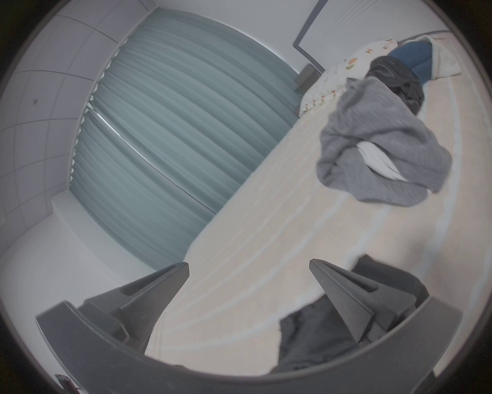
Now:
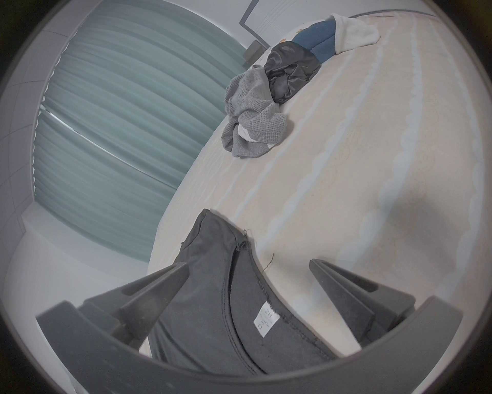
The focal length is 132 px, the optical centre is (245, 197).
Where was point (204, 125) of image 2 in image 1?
[255, 151]
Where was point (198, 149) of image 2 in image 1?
[247, 175]
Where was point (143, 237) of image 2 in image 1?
[171, 253]
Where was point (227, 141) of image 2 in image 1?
[325, 170]
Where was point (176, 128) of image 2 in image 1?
[225, 150]
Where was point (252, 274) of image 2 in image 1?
out of view
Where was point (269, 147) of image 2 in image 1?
[428, 194]
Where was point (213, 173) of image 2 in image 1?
[292, 212]
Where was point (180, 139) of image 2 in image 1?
[228, 162]
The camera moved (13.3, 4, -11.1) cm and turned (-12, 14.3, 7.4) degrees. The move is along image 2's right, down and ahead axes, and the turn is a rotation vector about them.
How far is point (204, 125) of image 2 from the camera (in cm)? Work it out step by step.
In image 1: (255, 151)
Lens distortion: too large to triangulate
Depth ≈ 121.1 cm
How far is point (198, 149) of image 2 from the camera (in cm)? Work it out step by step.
In image 1: (247, 175)
Lens distortion: small
Corrected for the turn = (247, 175) rotated by (12, -14.3, -7.4) degrees = (207, 146)
Parallax in x = 207 - 198 = 9 px, too small to triangulate
Depth ≈ 131.9 cm
